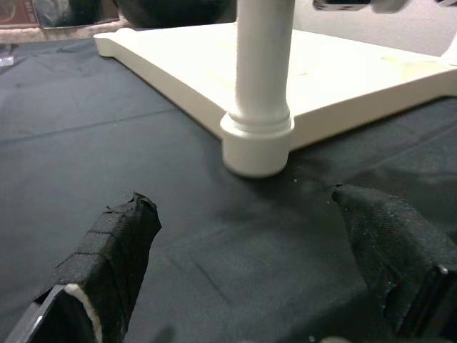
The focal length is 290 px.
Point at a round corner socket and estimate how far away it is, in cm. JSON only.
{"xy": [254, 150], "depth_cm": 17.5}
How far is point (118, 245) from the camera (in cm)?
7.2
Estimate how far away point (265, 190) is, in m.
0.193
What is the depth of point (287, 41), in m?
0.150
